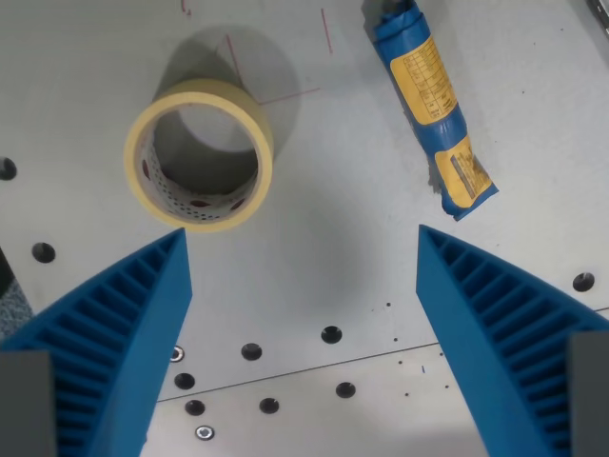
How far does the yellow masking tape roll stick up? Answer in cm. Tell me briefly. It's 5 centimetres tall.
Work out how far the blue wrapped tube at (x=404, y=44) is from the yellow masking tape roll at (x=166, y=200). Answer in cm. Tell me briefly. Looks like 19 centimetres.
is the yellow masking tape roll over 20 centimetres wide no
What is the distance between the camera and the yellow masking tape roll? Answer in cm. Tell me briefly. That's 40 centimetres.
